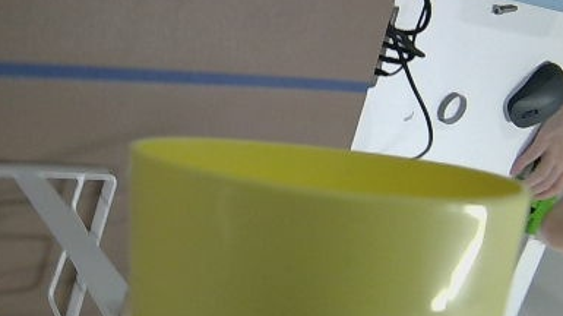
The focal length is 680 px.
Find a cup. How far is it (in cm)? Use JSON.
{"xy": [322, 312], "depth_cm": 11.0}
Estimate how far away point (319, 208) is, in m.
0.108
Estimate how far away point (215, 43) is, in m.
0.496
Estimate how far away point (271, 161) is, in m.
0.183
